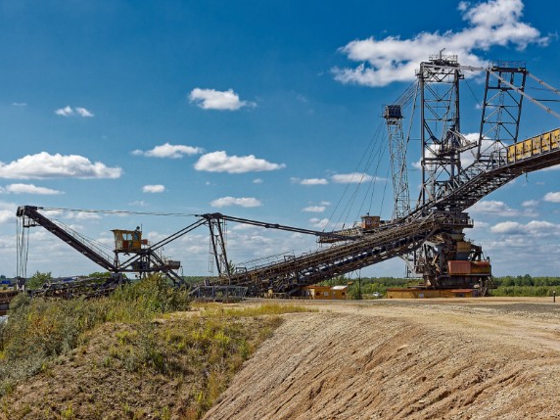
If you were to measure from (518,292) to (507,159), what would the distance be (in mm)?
30540

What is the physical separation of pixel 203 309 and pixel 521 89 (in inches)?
1359

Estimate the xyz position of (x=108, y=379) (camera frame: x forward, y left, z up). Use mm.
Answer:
(24865, 7100, -7000)

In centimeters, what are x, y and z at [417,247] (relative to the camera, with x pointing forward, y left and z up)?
(5705, -1296, -351)

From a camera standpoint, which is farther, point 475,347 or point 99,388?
point 99,388

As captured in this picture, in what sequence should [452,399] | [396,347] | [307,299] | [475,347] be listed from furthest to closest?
1. [307,299]
2. [396,347]
3. [475,347]
4. [452,399]

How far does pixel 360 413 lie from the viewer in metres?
14.4

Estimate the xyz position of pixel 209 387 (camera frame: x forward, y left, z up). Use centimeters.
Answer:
(2503, 295, -736)

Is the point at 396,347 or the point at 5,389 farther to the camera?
the point at 5,389

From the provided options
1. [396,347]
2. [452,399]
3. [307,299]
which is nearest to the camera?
[452,399]

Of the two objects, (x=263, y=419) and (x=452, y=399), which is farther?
(x=263, y=419)

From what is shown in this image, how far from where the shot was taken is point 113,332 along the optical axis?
2928 centimetres

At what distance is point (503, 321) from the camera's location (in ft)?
72.8

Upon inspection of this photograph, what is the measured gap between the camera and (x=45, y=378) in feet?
81.9

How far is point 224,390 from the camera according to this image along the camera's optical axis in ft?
81.3

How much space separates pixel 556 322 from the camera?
2221 centimetres

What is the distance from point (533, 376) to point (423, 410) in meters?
2.29

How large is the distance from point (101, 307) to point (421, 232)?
3250cm

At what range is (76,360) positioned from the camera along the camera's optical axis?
26276mm

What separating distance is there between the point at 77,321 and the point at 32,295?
2258 cm

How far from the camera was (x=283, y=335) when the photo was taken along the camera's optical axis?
1082 inches

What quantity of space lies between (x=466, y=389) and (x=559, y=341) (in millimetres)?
5077

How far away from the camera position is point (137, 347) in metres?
27.0
